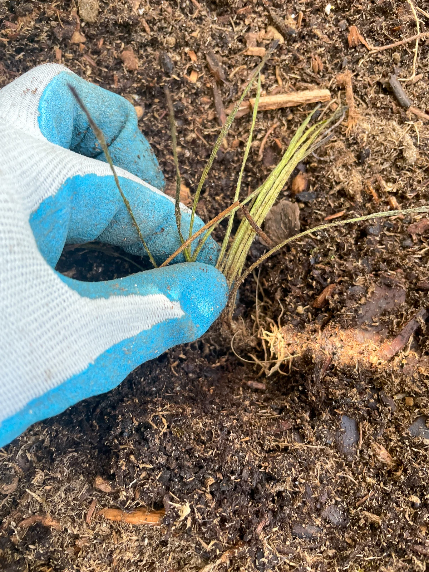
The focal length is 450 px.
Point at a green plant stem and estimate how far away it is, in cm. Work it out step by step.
Position in the image: (225, 131)
Endpoints: (188, 236), (274, 40)
Apparent size = √((274 - 188)² + (236 - 40)²) = 214 px
True size ≈ 7.7 cm
Distance from the camera = focal length · true size / apparent size = 450 · 7.7 / 214 = 16.2 cm
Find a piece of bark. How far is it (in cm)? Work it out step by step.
Position in the image: (284, 100)
Endpoints: (225, 110), (329, 93)
Apparent size = √((329 - 225)² + (110 - 93)²) = 105 px
True size ≈ 4.9 cm
Distance from the camera = focal length · true size / apparent size = 450 · 4.9 / 105 = 21.0 cm
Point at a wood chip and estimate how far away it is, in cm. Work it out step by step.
Position in the image: (134, 516)
Endpoints: (97, 513), (162, 517)
Apparent size = √((162 - 97)² + (517 - 513)²) = 65 px
True size ≈ 2.4 cm
Distance from the camera = focal length · true size / apparent size = 450 · 2.4 / 65 = 16.6 cm
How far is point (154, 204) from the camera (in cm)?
17.8
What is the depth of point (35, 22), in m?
0.20
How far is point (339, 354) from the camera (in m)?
0.19
